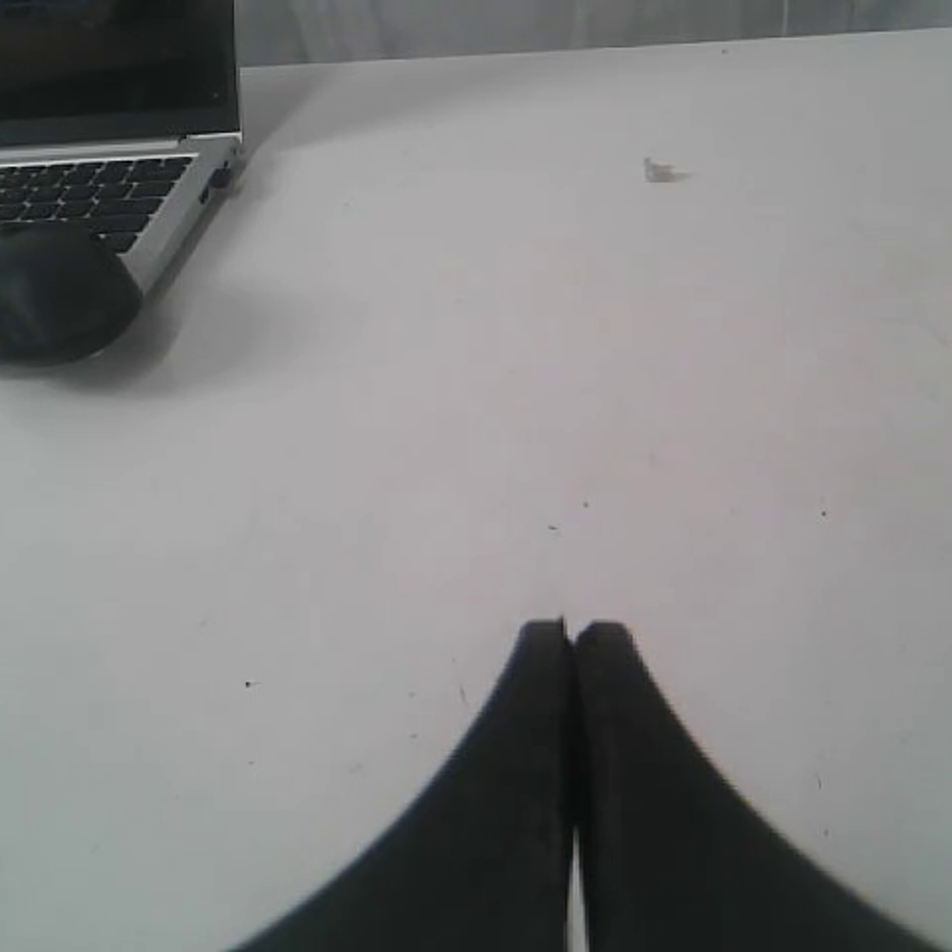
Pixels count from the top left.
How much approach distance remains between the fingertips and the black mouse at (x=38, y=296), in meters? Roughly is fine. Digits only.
0.27
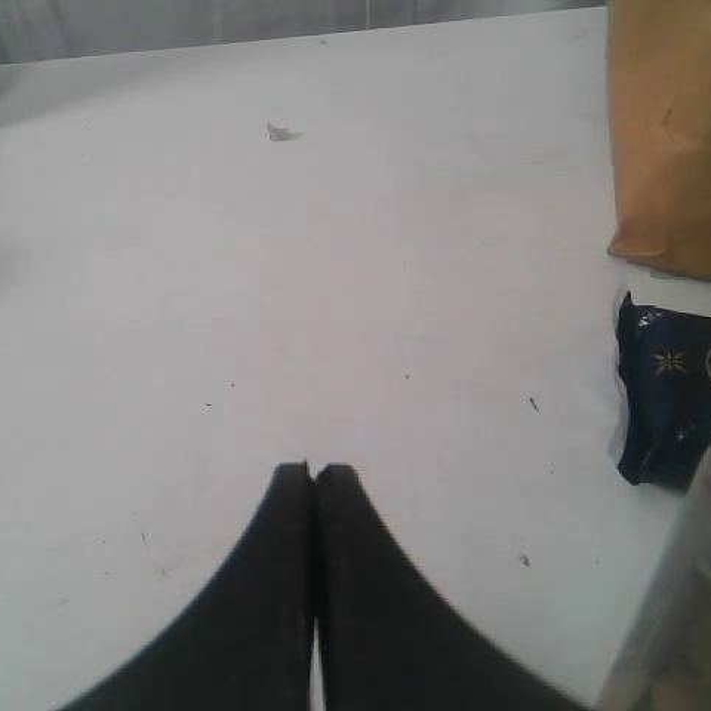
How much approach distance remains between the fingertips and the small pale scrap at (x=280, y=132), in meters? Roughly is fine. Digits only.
0.44
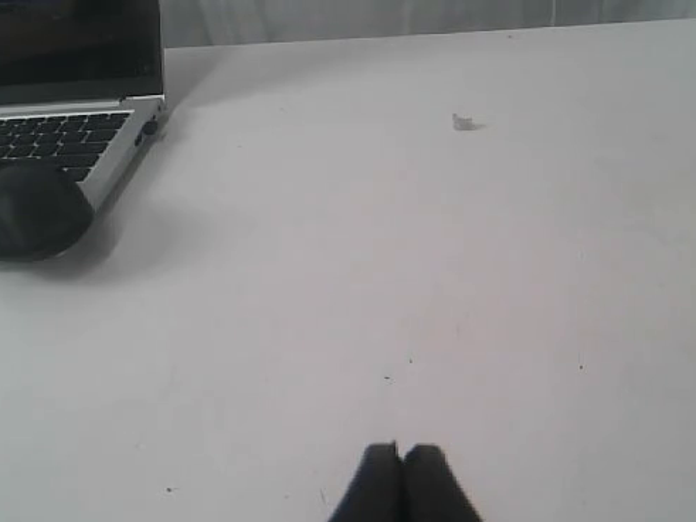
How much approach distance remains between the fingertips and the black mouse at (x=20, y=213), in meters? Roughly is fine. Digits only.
0.26
